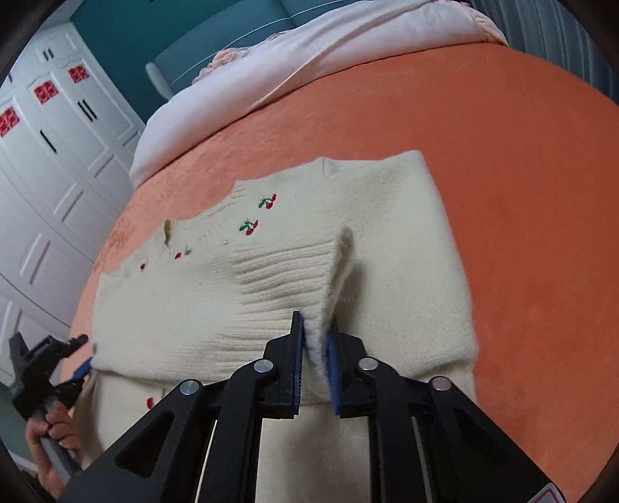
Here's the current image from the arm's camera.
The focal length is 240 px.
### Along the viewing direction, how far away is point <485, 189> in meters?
0.150 m

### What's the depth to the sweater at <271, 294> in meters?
0.147 m

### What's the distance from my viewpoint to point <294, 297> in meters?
0.135 m

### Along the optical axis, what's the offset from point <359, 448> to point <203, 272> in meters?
0.110 m

